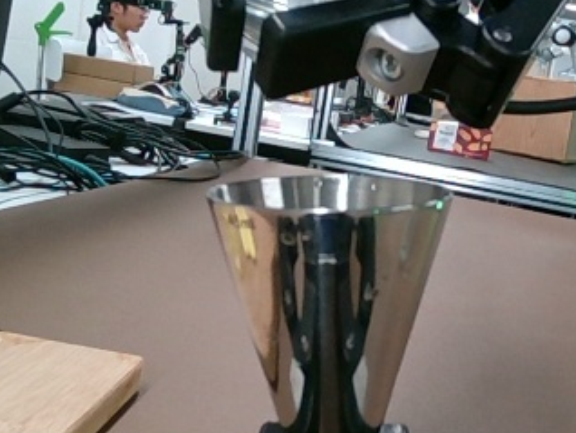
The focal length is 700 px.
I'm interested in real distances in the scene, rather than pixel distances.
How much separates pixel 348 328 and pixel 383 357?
1.0 centimetres

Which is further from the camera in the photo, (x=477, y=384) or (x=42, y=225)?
(x=42, y=225)

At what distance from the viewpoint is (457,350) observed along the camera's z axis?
51.6cm

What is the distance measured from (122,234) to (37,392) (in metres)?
0.377

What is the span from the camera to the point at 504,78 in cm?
21.0

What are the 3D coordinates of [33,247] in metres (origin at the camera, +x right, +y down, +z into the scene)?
(-0.214, 0.026, 0.629)

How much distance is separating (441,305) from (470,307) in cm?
2.9

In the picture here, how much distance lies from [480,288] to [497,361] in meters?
0.206

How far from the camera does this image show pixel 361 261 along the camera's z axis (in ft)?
0.365

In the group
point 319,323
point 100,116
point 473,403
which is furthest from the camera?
point 100,116

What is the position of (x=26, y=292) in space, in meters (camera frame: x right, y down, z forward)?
(-0.182, 0.053, 0.521)

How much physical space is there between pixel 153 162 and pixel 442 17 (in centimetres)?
103.0

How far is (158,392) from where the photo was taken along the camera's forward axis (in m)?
0.394

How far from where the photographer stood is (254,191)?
0.463 feet

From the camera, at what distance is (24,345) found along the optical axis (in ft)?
1.275

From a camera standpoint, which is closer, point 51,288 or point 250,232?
point 250,232

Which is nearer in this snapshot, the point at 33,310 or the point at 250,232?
the point at 250,232

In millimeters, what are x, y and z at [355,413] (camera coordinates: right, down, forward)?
(12, 34, 122)

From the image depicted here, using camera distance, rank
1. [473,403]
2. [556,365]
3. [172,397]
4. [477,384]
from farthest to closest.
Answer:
[556,365] → [477,384] → [473,403] → [172,397]

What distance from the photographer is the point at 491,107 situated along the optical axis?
0.218 metres

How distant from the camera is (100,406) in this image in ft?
1.121

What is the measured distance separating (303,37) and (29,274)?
0.424 meters

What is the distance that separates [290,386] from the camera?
0.122m
